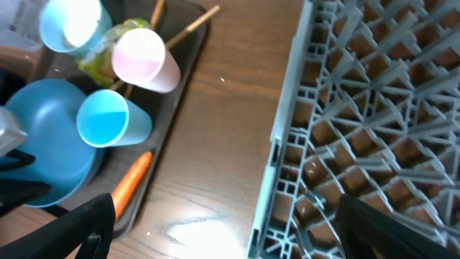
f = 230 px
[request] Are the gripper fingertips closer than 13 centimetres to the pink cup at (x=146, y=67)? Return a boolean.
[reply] false
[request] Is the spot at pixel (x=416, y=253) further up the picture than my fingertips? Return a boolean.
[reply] False.
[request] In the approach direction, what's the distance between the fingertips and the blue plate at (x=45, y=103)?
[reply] 30.6 centimetres along the approach axis.
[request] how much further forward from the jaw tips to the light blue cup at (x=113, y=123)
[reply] 23.5 centimetres ahead.
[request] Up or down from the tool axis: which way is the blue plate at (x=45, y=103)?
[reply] Go down.
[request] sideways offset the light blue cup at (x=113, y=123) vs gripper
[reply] Maybe 16.6 centimetres to the left.
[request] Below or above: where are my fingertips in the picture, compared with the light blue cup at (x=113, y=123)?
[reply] The fingertips appear below the light blue cup at (x=113, y=123) in the picture.
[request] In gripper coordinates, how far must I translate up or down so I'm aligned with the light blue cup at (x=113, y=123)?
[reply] The gripper should go 6.2 centimetres down.
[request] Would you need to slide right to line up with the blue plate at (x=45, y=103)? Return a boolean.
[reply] false
